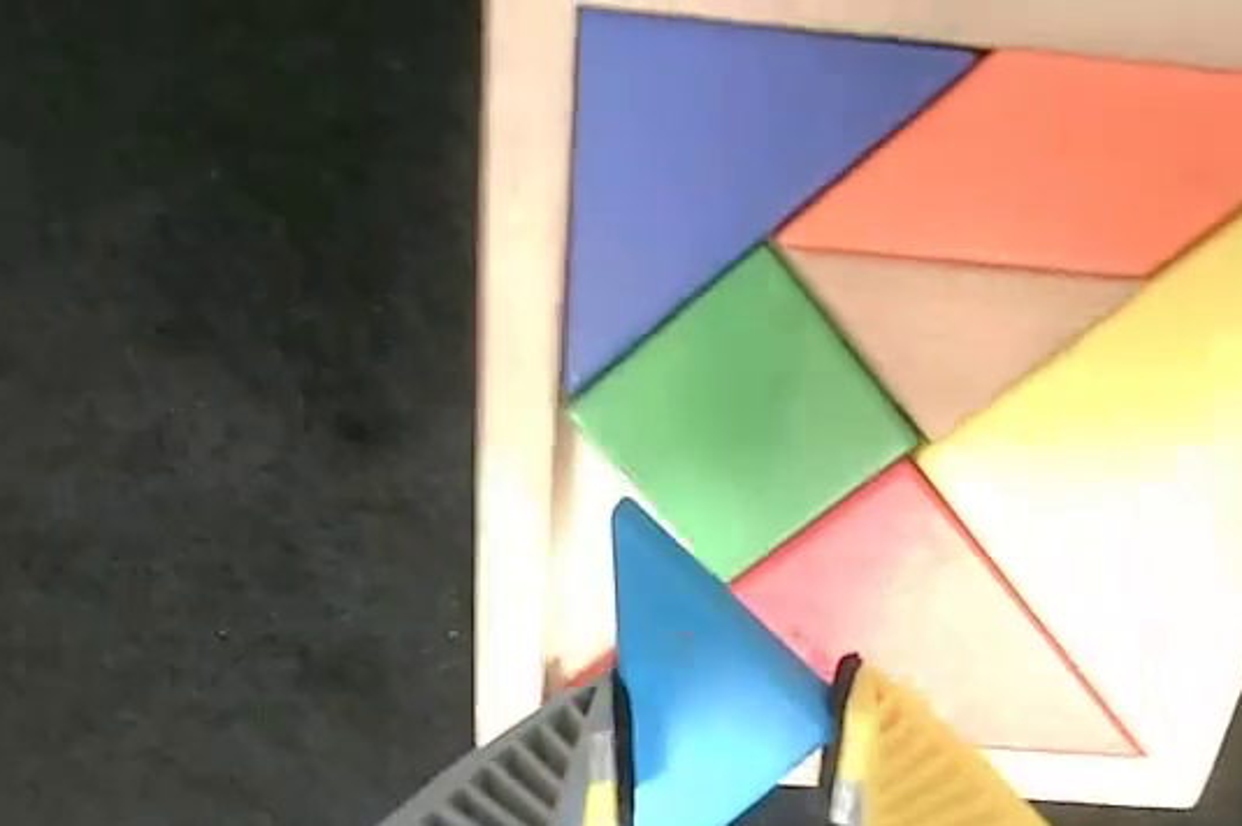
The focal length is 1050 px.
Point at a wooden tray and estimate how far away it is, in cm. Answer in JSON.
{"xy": [518, 349], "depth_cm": 14.5}
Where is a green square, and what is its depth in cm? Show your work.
Location: (744, 416)
Opposite edges: (665, 325), (814, 515)
Apparent size = sqrt((814 - 665)^2 + (515 - 325)^2) = 241 px
Actual size: about 3.5 cm
Depth = focal length * actual size / apparent size = 1050 * 3.5 / 241 = 15.2 cm
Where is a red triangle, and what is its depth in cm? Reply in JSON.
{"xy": [918, 613], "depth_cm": 16.0}
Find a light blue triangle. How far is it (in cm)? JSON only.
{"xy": [704, 722], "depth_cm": 12.4}
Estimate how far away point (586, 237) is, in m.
0.137
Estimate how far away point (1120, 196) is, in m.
0.135
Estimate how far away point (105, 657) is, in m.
0.173
